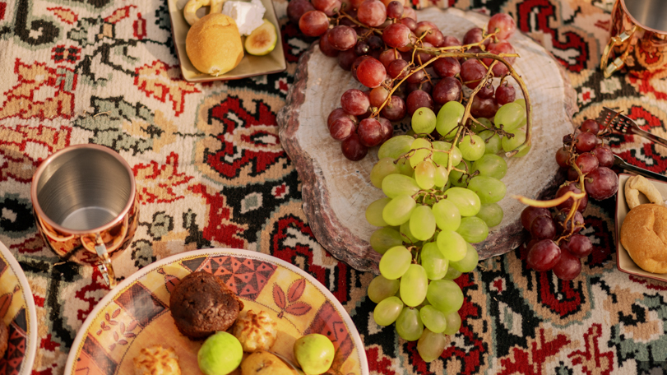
Input: Length of the copper mug located at (86, 205)?
1) 11.8 cm 2) 24.5 cm 3) 5.7 cm 4) 50.5 cm
Output: 1
Input: Grasp planning: width of the copper mug located at (86, 205)?
1) 5.0 cm 2) 8.3 cm
Output: 2
Input: is the wooden tree slice thinner than 60 cm across
1) No 2) Yes
Output: 2
